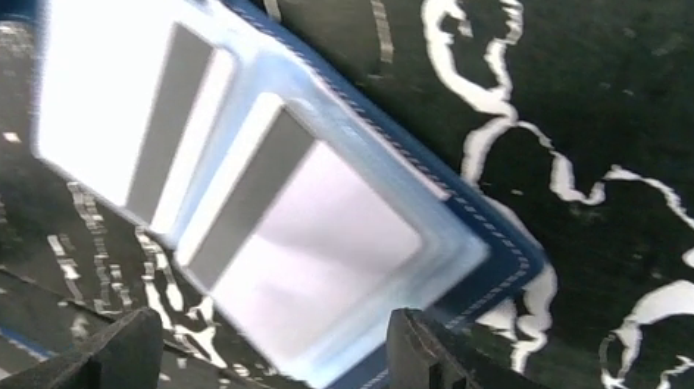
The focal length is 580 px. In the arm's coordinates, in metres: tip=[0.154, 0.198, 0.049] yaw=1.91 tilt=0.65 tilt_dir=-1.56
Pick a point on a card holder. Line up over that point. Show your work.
Card holder: pixel (293, 201)
Spot straight below the gripper: (322, 270)
Gap right in the picture ~ -0.010 m
Gap up in the picture ~ 0.019 m
Picture right, in the arm's axes = (cos(yaw), sin(yaw)) = (cos(1.91), sin(1.91)) = (-0.333, 0.943)
Picture up, in the arm's axes = (-sin(yaw), cos(yaw)) = (-0.943, -0.333)
Move = gap right * picture right + gap up * picture up = -0.010 * (-0.333, 0.943) + 0.019 * (-0.943, -0.333) = (-0.015, -0.016) m
New position = tip + move = (0.154, 0.198) + (-0.015, -0.016) = (0.139, 0.182) m
Length of the move = sqrt((-0.015)**2 + (-0.016)**2) = 0.022 m
Lined up to begin with (within 0.02 m)? 0.022 >= 0.02, so no
